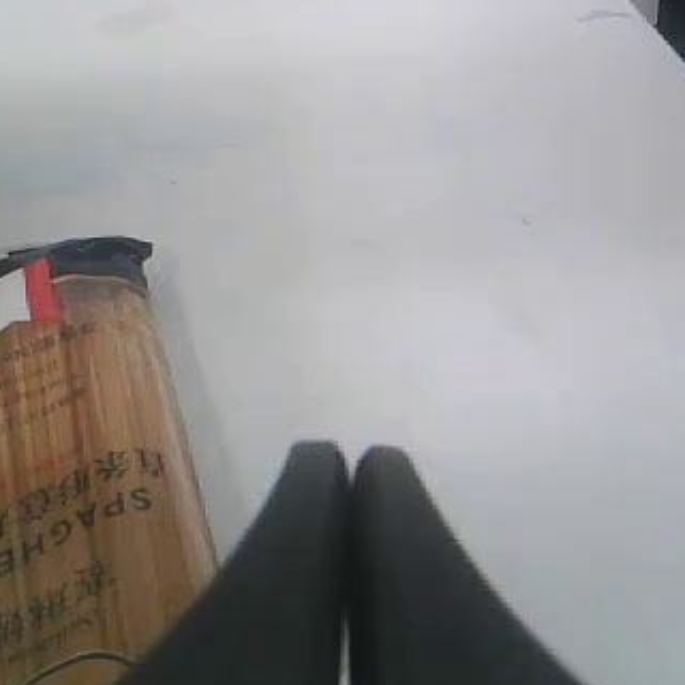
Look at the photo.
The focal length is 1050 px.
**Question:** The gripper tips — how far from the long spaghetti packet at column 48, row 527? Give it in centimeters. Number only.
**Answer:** 18.6

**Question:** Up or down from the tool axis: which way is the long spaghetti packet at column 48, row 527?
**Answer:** down

